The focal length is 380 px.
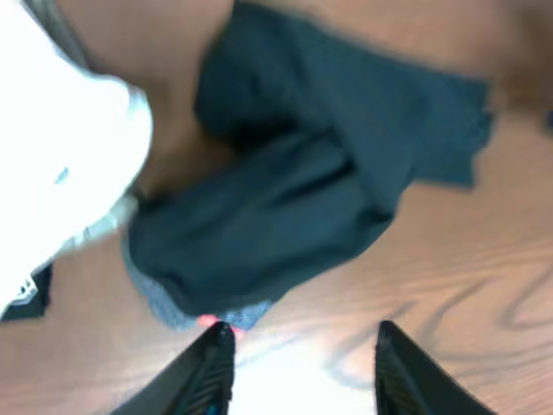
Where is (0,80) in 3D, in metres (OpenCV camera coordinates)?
(-0.170, -0.079, 0.240)

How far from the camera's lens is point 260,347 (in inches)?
13.08

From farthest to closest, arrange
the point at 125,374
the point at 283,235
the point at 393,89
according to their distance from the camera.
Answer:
the point at 393,89
the point at 125,374
the point at 283,235

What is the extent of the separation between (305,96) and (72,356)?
0.286 m

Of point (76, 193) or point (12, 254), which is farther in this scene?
point (76, 193)

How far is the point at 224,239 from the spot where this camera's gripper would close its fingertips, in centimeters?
18.7

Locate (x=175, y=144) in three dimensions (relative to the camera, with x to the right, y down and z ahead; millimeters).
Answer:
(-92, -58, 349)

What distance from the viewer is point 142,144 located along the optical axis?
0.268 meters

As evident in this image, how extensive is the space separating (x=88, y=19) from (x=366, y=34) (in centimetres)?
27.5

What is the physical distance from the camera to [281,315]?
339 millimetres

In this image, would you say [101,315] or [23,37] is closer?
[23,37]

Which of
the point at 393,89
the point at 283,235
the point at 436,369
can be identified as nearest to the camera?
the point at 436,369

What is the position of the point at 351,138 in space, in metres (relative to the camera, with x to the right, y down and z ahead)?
(0.063, -0.057, 0.309)

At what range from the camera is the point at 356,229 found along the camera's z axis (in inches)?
12.13

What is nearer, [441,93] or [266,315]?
[266,315]

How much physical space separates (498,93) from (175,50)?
351mm

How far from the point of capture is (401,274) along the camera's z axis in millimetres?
360

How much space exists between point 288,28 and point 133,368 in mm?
316

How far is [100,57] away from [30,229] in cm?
19.6

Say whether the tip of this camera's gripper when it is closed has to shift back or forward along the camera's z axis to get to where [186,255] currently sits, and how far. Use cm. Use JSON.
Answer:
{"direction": "forward", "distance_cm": 17.9}

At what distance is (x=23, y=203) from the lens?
0.233 meters

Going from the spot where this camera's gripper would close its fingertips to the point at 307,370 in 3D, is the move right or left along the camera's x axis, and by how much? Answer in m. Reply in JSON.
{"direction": "right", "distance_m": 0.023}

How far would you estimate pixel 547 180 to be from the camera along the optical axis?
15.73 inches

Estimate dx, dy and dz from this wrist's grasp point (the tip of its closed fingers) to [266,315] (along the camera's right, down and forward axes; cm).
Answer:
(-1.3, 6.3, 24.2)

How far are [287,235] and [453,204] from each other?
200 millimetres

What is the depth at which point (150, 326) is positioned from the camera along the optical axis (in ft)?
1.056

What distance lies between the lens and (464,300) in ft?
1.198
